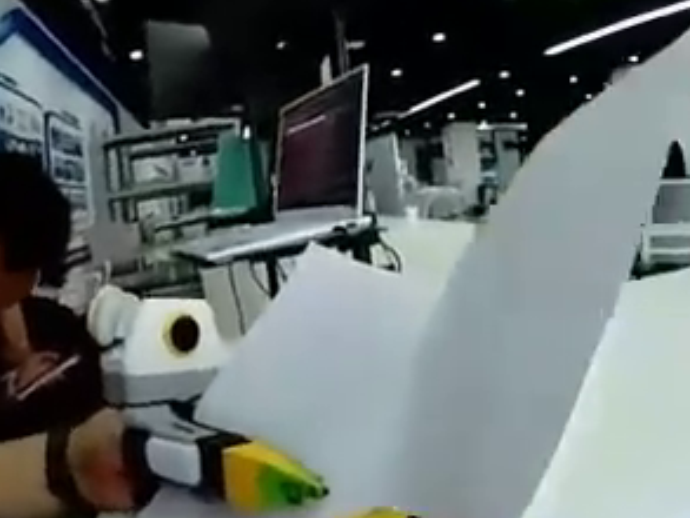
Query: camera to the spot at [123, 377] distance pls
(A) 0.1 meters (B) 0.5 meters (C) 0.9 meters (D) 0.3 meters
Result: D
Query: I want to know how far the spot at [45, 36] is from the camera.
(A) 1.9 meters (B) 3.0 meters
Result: B
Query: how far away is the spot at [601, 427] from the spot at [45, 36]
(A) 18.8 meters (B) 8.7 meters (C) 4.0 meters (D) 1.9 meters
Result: C
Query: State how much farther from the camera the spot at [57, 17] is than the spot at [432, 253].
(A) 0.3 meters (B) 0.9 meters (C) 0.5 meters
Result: B
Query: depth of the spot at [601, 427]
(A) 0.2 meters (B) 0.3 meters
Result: B
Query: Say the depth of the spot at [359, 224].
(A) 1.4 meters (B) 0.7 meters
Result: B
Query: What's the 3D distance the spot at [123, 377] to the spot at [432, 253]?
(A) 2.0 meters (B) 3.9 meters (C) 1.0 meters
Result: A
